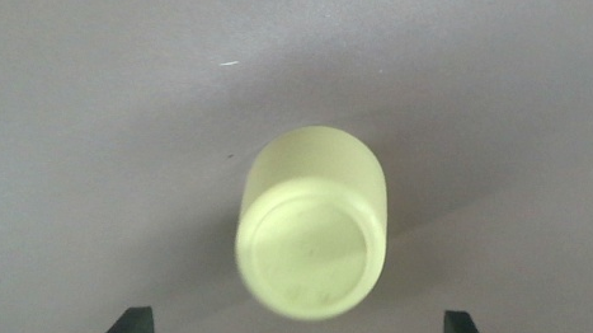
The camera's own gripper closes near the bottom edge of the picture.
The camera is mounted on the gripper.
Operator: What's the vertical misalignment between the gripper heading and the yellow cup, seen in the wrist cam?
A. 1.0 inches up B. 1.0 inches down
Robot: A. 1.0 inches up
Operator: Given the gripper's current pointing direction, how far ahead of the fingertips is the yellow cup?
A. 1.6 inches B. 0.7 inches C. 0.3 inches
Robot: B. 0.7 inches
